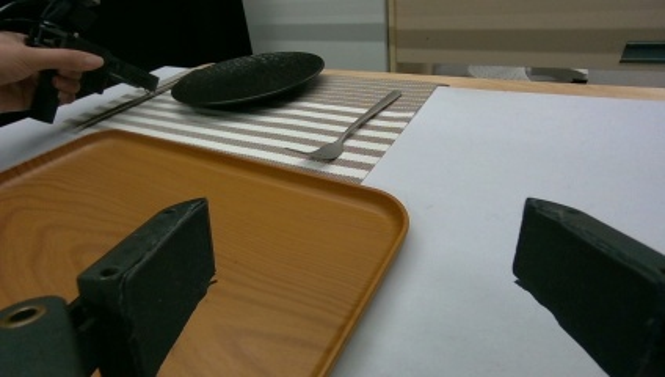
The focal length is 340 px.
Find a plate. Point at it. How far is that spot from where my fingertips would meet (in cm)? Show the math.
Where the fingertips would meet: at (358, 208), depth ≈ 11.2 cm
Plate: at (248, 79), depth ≈ 49.3 cm
Ahead = object depth - fingertip depth = 49.3 - 11.2 = 38.1 cm
Right of the fingertips ≈ -12.9 cm
Down from the fingertips ≈ -16.4 cm
Total distance = sqrt(ahead^2 + right^2 + down^2) = sqrt(38.1^2 + (-12.9)^2 + (-16.4)^2) = 43.4 cm
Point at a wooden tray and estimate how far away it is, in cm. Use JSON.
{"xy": [311, 230], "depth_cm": 22.2}
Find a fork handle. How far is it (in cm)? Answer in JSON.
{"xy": [396, 93], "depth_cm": 39.6}
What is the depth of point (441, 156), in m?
0.28
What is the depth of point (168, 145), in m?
0.34
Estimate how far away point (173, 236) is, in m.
0.07
